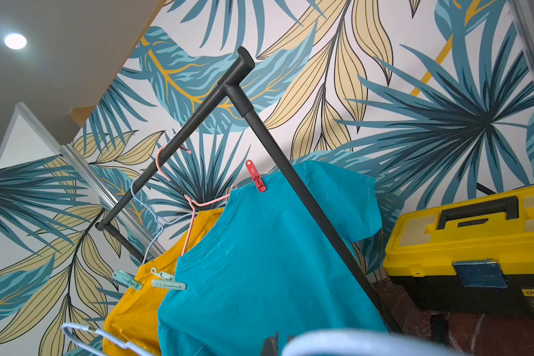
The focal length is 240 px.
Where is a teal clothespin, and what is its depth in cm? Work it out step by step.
Position in the image: (120, 277)
Opposite edges: (113, 273), (141, 287)
Span in pixels = √((141 - 113)² + (287 - 273)²) = 31 px
Physical span ≈ 5.8 cm
Depth = focal length · physical span / span in pixels = 240 · 5.8 / 31 = 44.9 cm
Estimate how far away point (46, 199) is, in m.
0.775
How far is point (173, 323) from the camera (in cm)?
46.0
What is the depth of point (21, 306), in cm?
63.8
